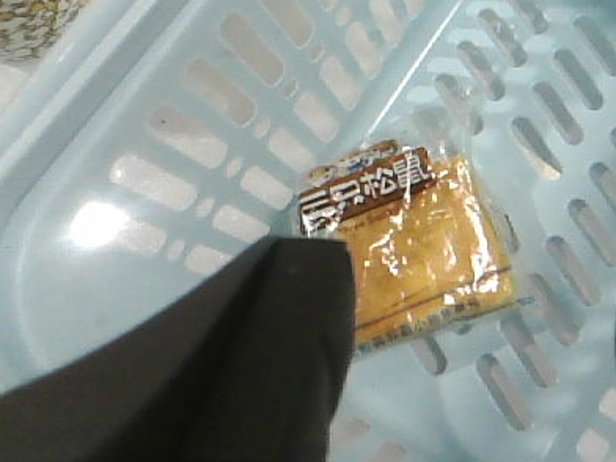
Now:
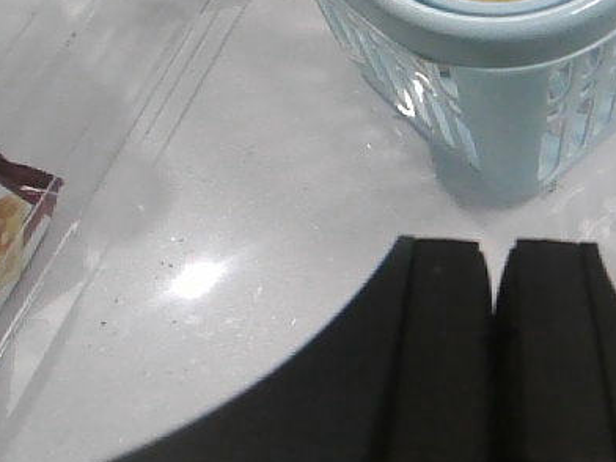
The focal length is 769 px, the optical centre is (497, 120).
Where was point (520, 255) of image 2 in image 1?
on the gripper
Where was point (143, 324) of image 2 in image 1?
out of view
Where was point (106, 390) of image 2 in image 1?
out of view
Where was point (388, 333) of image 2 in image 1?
on the gripper
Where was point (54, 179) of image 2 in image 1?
out of view
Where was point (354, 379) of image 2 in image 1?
on the gripper
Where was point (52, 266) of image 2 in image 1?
out of view
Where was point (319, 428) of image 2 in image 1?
on the gripper
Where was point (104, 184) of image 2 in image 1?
out of view
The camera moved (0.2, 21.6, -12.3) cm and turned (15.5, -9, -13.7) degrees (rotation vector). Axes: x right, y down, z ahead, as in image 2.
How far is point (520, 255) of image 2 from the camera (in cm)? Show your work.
Match in image 1: it moves with the camera, so can't triangulate
Depth by eye ≈ 10.8 cm
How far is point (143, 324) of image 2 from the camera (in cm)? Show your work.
Match in image 1: out of view, so can't triangulate
Depth by eye ≈ 39.3 cm
